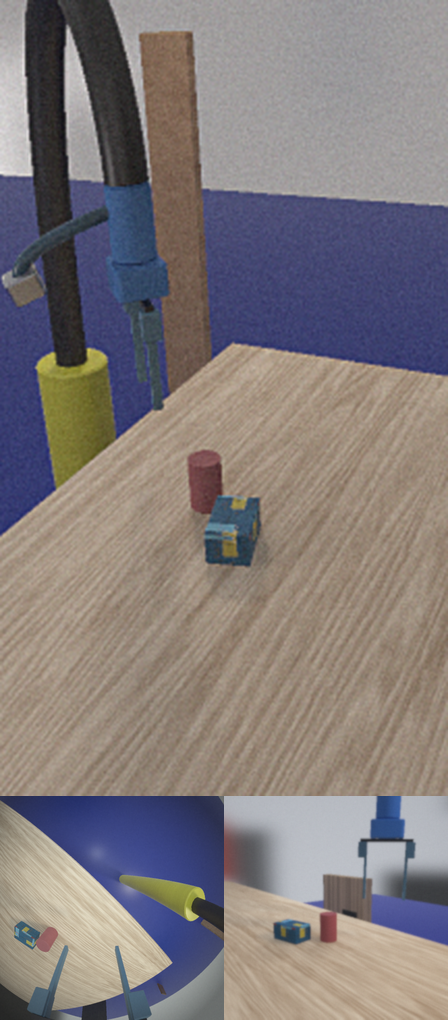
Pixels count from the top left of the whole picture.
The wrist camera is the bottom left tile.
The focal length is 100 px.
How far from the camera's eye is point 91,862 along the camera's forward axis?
3.105ft

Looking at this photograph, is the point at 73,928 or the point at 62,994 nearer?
the point at 73,928

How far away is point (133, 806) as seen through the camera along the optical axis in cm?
76.4

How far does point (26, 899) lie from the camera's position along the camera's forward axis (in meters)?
0.18

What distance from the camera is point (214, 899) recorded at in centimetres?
129.4

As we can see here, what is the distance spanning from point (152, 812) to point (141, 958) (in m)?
1.43

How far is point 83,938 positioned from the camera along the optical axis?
222 mm

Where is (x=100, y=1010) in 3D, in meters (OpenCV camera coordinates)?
(-0.180, 2.167, 1.444)

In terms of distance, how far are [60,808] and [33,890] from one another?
1.25m

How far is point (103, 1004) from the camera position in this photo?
1.64 m

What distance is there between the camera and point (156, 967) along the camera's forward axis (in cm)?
29.1

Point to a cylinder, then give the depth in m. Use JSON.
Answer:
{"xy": [47, 939], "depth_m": 0.166}

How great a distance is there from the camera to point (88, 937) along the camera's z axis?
22.2 cm

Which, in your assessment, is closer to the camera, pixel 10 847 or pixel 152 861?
pixel 10 847

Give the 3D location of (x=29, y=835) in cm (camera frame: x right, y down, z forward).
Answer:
(-16.9, -15.5, 13.3)

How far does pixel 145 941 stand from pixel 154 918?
1.09m

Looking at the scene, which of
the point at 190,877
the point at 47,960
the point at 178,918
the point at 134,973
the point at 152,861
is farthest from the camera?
the point at 178,918

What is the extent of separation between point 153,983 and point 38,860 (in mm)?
2686

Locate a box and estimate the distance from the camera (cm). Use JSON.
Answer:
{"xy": [26, 934], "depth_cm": 17.1}
